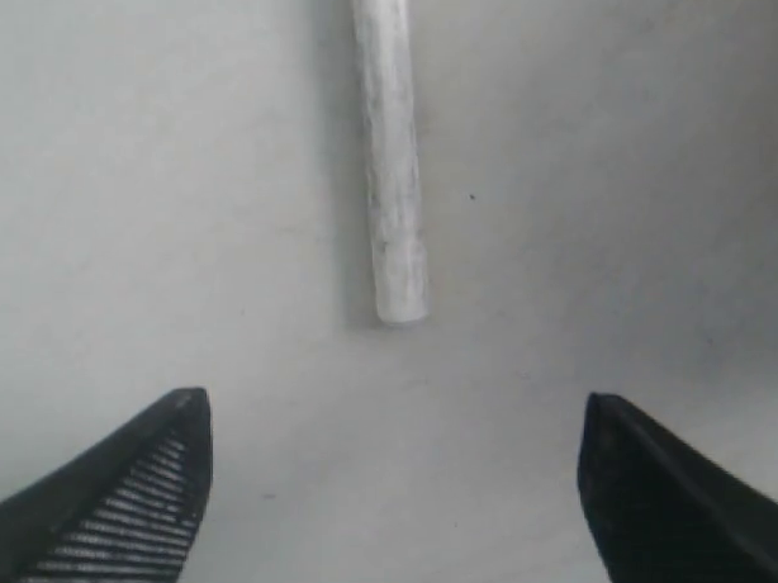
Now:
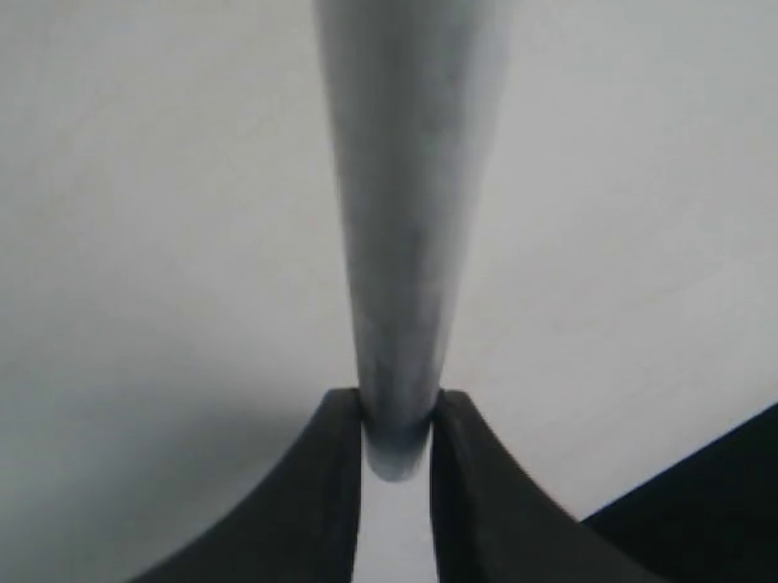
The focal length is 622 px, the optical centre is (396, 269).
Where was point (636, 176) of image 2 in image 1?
out of view
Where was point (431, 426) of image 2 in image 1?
on the gripper
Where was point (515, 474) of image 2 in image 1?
on the gripper
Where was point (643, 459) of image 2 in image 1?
out of view
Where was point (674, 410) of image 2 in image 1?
out of view
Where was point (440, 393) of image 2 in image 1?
on the gripper
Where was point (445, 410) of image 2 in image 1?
on the gripper
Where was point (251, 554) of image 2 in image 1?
on the gripper
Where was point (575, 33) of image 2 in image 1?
out of view
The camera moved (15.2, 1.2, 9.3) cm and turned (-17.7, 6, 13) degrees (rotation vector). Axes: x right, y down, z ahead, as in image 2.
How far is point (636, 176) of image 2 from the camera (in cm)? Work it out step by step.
In image 1: out of view, so can't triangulate
Depth ≈ 13.3 cm
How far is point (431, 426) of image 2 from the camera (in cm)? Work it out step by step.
In image 1: it moves with the camera, so can't triangulate
Depth ≈ 10.9 cm
